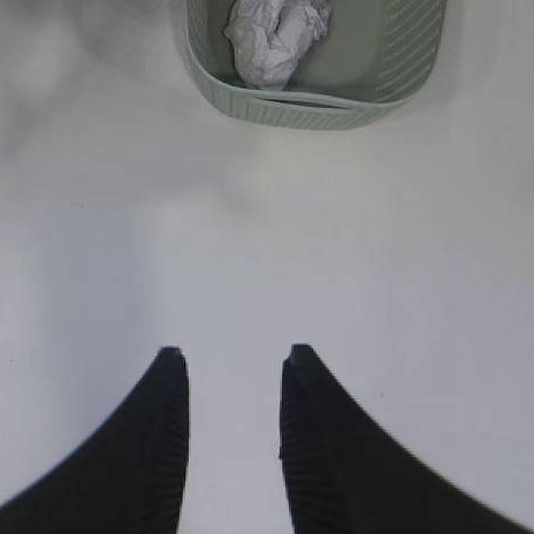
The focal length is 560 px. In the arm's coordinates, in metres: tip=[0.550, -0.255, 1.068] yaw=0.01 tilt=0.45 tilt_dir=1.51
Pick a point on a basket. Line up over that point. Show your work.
Basket: at (375, 58)
Spot straight below the gripper: (211, 289)
Error right in the picture ≈ 0.121 m
Error up in the picture ≈ 0.168 m
Picture right, in the arm's axes = (cos(yaw), sin(yaw)) = (cos(0.01), sin(0.01)) = (1.000, 0.010)
Picture up, in the arm's axes = (-sin(yaw), cos(yaw)) = (-0.010, 1.000)
Move = error right × picture right + error up × picture up = 0.121 × (1.000, 0.010) + 0.168 × (-0.010, 1.000) = (0.119, 0.169) m
Target = tip + move = (0.550, -0.255) + (0.119, 0.169) = (0.669, -0.086) m
Length of the move = √(0.119² + 0.169²) = 0.207 m
Lined up before moving (within 0.02 m)? 0.207 ≥ 0.02, so no
